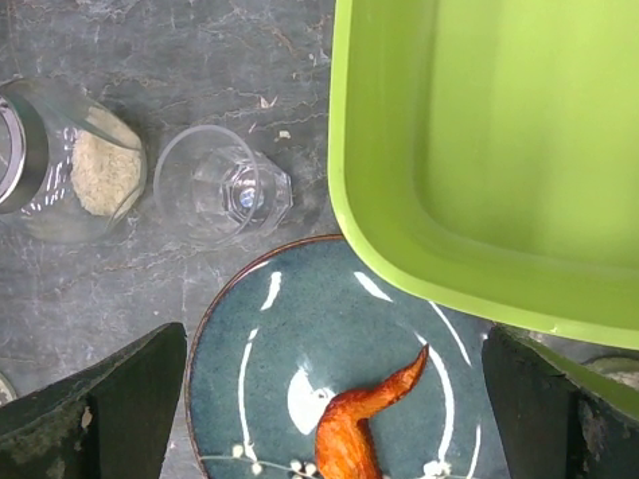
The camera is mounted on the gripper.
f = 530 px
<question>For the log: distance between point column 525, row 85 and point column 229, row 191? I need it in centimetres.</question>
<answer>19.1</answer>
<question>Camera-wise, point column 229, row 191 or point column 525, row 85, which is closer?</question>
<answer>point column 525, row 85</answer>
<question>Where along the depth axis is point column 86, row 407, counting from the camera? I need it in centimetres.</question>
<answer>9.2</answer>
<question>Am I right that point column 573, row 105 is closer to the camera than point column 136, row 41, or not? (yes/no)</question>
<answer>yes</answer>
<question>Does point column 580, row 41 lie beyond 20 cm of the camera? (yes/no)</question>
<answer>yes</answer>
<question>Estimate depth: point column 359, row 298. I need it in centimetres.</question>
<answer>32.0</answer>
